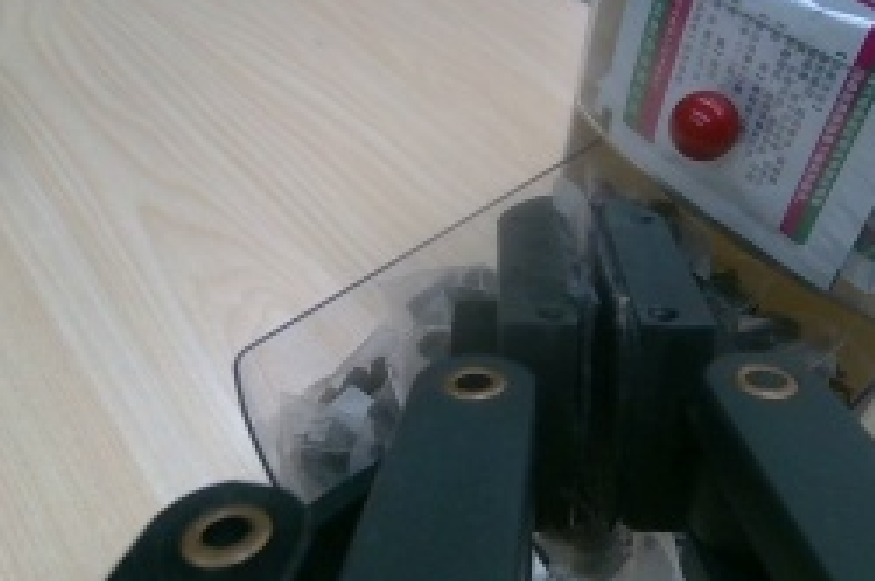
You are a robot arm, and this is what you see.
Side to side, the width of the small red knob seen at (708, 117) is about 1.6 cm.
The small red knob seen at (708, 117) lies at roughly 18.2 cm from the camera.
